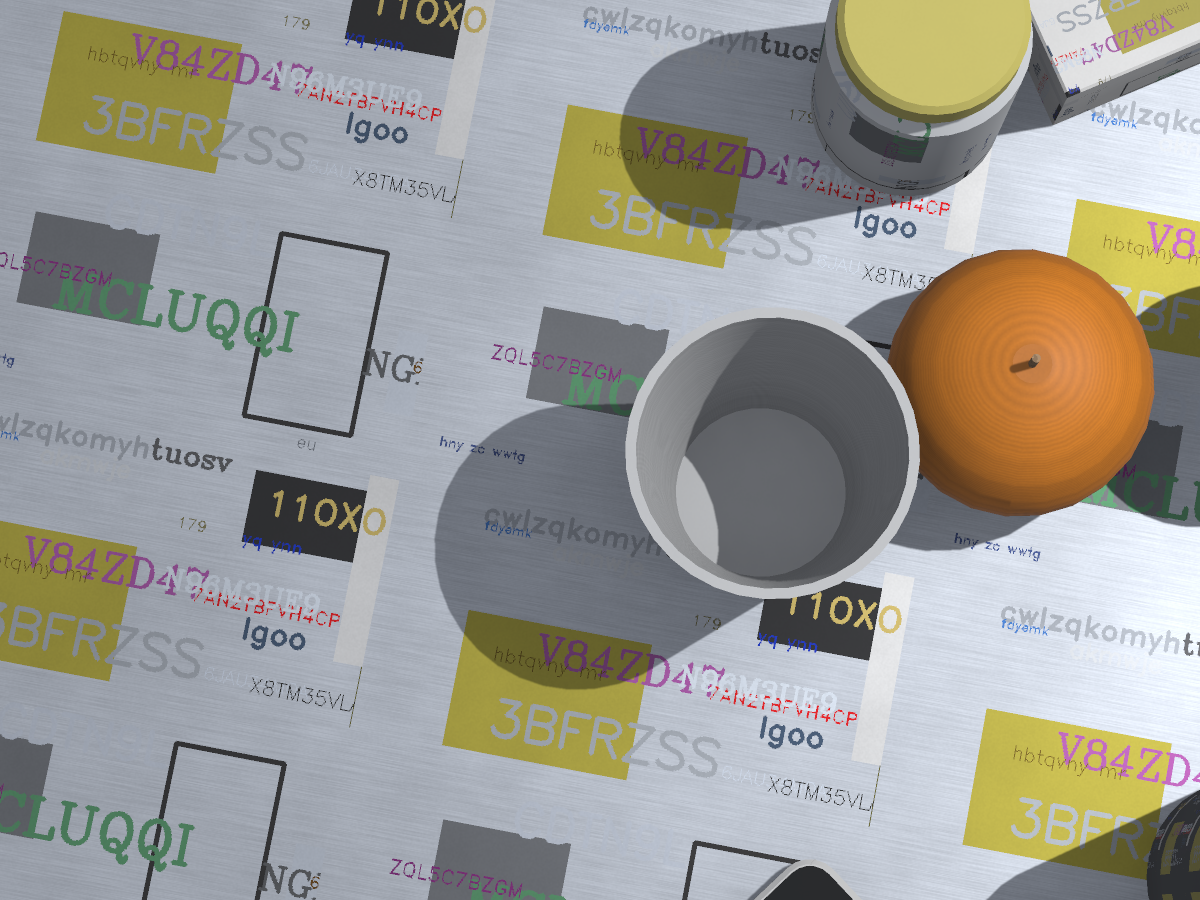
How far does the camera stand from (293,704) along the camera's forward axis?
111.9 cm

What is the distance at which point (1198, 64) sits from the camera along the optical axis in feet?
3.750

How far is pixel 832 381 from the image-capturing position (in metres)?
1.074

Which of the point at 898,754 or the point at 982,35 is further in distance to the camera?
the point at 898,754

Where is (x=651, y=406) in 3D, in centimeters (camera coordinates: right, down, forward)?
(1.5, -1.2, 104.3)

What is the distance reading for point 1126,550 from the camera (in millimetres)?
1123

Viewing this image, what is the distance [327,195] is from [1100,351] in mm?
250

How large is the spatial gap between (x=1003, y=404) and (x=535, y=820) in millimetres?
195

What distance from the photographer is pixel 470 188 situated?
1140 millimetres

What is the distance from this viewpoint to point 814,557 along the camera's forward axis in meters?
1.119

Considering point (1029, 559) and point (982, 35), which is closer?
point (982, 35)

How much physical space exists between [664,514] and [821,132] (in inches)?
5.40

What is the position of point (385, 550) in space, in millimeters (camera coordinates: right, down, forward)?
(-66, 31, 1125)

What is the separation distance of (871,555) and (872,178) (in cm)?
14.7

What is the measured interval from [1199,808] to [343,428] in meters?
0.288

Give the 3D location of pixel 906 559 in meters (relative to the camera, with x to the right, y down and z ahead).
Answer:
(0.095, 0.034, 1.123)

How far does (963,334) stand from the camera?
41.82 inches

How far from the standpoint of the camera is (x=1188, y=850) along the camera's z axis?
3.367 ft

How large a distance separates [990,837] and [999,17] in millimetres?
254

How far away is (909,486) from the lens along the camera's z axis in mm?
1028
